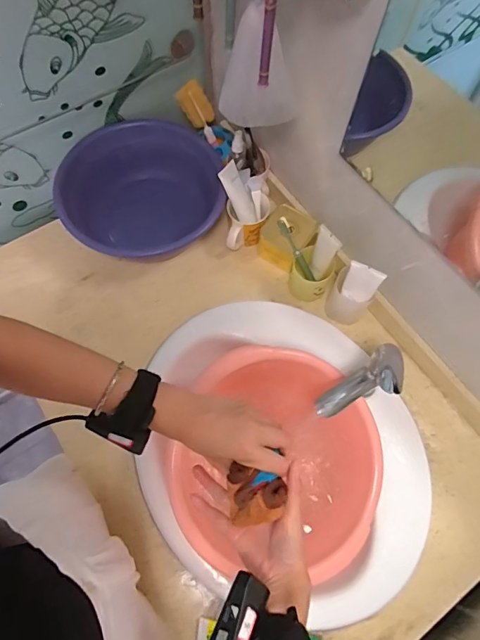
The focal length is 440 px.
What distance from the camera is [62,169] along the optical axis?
89.1 centimetres

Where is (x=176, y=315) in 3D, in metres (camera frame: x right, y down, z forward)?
(-0.123, -0.009, 0.844)

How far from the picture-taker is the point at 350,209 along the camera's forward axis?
0.793 meters

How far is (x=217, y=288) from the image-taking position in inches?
34.13

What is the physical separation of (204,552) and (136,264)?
54.1 centimetres

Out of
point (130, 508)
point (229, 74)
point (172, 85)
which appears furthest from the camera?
point (172, 85)

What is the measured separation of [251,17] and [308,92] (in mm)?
142

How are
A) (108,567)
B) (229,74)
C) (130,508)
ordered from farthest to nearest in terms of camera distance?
(130,508)
(229,74)
(108,567)

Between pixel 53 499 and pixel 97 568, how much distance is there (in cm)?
10.4

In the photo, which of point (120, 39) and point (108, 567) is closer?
point (108, 567)

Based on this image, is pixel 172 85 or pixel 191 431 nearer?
pixel 191 431

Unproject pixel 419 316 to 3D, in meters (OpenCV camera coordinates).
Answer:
(0.312, -0.005, 0.759)

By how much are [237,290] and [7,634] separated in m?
0.622

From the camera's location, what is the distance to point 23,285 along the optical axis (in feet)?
2.847

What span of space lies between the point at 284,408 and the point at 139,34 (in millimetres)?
710

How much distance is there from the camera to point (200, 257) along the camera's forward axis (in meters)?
0.899

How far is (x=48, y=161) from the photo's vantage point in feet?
2.837

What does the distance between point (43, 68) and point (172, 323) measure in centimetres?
48.0

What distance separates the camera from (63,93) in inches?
30.49

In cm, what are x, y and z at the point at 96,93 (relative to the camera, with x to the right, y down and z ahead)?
(-26.5, -41.7, 80.6)

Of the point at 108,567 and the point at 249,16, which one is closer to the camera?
the point at 108,567

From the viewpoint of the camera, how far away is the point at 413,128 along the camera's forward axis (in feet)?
3.322

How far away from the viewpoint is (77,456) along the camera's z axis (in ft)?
2.446
